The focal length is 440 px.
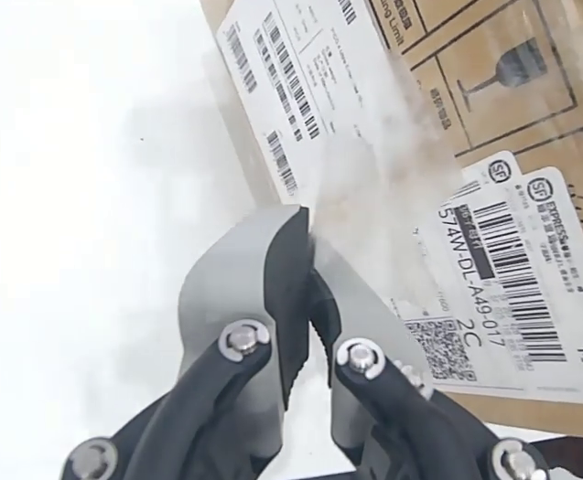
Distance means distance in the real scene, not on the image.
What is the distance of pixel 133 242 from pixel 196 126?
3.29 inches

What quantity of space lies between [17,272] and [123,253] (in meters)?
0.054

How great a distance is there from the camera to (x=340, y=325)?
3.88 inches

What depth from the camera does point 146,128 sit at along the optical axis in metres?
0.270

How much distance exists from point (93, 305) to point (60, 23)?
16.7 cm

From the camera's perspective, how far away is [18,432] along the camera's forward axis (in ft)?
0.745

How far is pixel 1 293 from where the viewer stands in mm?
232

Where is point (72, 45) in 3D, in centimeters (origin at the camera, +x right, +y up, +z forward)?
(-12.9, 11.5, 25.9)

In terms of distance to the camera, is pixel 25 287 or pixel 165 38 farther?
pixel 165 38

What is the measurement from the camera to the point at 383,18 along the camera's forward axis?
14.7 centimetres

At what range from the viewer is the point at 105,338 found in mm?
248

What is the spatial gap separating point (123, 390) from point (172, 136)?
0.505 feet

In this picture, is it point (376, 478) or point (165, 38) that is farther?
point (165, 38)

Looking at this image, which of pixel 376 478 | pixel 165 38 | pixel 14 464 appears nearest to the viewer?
pixel 376 478

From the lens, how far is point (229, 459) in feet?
0.272

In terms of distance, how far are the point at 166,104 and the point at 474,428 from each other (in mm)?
257

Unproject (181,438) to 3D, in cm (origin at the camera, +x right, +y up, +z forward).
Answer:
(-1.8, -3.3, 7.2)

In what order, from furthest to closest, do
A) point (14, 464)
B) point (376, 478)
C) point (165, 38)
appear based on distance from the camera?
point (165, 38) > point (14, 464) > point (376, 478)

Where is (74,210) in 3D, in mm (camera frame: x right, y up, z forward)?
(-123, 17, 250)

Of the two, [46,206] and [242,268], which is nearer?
[242,268]

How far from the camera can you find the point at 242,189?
288 mm

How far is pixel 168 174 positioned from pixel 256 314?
19.9cm

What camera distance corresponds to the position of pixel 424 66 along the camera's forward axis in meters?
0.143
